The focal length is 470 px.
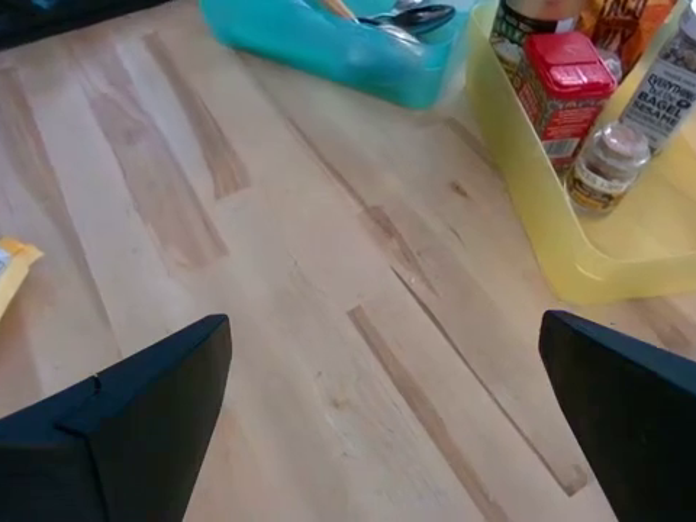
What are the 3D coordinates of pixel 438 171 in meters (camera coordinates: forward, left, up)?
(0.370, -0.071, 0.070)

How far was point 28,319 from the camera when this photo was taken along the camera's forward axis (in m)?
0.303

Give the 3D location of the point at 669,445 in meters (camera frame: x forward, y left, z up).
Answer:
(0.075, -0.052, -0.030)

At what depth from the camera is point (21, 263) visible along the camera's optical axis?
0.297 metres

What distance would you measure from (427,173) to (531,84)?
9.6cm

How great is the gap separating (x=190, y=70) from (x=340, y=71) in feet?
0.459

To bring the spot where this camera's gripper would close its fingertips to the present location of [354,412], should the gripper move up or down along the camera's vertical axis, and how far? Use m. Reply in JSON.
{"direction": "down", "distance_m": 0.068}

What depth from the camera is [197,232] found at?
13.36 inches

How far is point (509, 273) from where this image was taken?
320 mm

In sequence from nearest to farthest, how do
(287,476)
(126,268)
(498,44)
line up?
(287,476) → (126,268) → (498,44)

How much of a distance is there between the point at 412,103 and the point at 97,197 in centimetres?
26.4

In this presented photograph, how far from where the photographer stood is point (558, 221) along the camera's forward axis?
11.24 inches

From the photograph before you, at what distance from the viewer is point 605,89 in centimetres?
30.5

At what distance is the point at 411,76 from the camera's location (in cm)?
38.9

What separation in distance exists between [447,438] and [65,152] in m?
0.358

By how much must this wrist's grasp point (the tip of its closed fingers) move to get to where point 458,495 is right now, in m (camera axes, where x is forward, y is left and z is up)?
(0.139, -0.046, -0.105)

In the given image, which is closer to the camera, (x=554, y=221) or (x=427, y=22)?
(x=554, y=221)

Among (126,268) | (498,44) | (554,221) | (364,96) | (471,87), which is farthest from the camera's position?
(364,96)

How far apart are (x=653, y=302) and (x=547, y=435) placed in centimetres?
12.2

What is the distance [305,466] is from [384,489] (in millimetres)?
44

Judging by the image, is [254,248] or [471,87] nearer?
[254,248]

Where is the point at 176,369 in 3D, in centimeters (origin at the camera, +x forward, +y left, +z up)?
(8.0, 2.9, -1.8)

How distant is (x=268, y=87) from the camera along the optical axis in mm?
425

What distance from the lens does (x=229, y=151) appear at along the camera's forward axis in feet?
1.255

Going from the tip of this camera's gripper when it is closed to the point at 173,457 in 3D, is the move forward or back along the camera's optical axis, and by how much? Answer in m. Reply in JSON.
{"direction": "back", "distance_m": 0.028}

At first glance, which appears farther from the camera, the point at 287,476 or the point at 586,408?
the point at 287,476

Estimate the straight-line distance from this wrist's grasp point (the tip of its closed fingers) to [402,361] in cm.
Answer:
18.5
